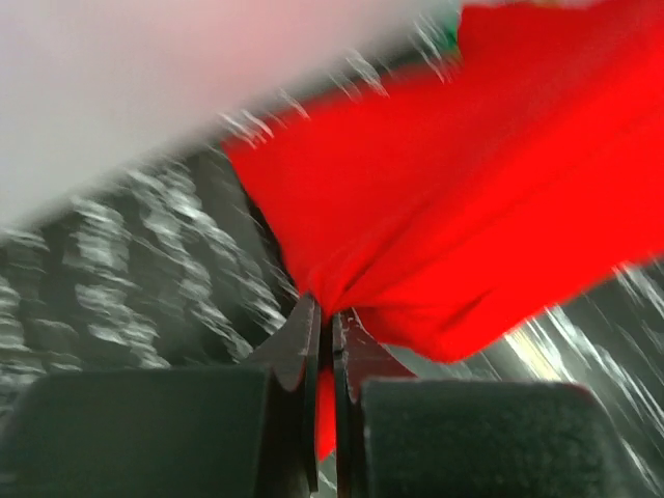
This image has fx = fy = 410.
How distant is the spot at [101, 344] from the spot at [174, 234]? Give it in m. 0.162 metres
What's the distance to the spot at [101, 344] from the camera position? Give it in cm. 48.7 centimetres
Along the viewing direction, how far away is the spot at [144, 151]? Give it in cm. 54.3 centimetres
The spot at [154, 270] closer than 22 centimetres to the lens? nope
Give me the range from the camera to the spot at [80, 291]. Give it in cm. 50.8 centimetres
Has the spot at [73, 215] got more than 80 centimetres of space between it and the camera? nope
